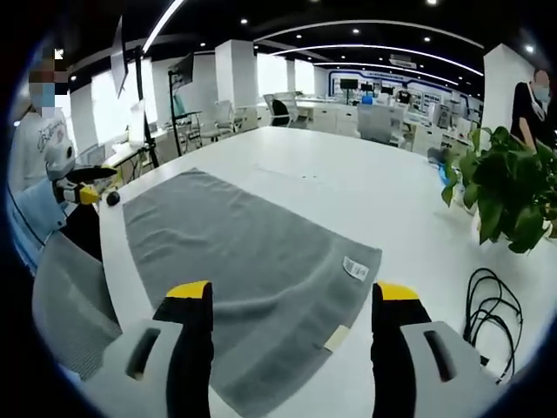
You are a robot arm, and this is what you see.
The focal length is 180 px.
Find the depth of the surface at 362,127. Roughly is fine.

Maybe 206 cm.

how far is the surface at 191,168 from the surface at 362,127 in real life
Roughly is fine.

I get 211 cm.

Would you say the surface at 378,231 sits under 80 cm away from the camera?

yes

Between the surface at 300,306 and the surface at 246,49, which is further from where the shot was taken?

My answer is the surface at 246,49.

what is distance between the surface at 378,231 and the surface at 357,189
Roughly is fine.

About 17 cm.

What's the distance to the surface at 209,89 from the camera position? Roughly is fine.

Roughly 421 cm from the viewpoint.

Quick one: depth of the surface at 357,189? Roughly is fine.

It's about 48 cm away.

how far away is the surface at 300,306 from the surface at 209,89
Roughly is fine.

~573 cm

